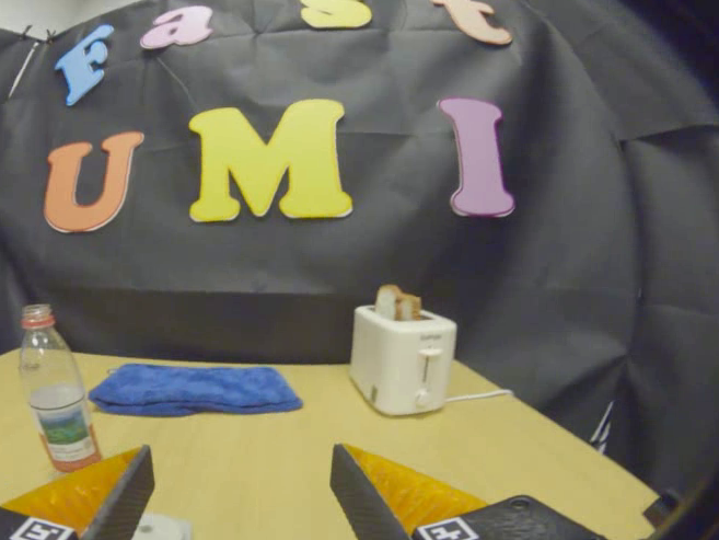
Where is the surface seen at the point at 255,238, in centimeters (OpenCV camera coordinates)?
(-22.3, -8.3, 77.0)

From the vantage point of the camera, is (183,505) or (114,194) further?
(114,194)

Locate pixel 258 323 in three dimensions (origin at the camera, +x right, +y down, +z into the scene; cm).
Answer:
(-22.1, 13.4, 77.1)

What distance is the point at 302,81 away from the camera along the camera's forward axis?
0.781m

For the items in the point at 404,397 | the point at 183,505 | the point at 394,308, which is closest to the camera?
the point at 183,505

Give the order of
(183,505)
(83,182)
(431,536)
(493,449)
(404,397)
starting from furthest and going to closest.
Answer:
(83,182)
(404,397)
(493,449)
(183,505)
(431,536)

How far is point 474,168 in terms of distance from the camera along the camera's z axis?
753mm

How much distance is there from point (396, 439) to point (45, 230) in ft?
3.326

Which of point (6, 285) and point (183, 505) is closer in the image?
point (183, 505)

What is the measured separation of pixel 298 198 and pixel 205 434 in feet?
1.858

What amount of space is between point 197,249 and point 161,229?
0.110 metres

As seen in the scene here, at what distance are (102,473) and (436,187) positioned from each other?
0.779 metres

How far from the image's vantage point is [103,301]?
28.66 inches

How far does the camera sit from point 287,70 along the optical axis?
78.2 cm

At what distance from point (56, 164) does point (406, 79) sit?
0.973m

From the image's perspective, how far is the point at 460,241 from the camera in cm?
77.6

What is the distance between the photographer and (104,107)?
2.473 feet

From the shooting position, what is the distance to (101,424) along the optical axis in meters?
0.374

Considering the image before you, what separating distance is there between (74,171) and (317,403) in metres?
0.916

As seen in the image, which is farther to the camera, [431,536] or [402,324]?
[402,324]

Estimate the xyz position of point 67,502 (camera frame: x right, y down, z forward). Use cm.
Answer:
(-7.9, 7.6, 5.7)

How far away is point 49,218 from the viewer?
709 mm

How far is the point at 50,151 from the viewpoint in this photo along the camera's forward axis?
723 millimetres
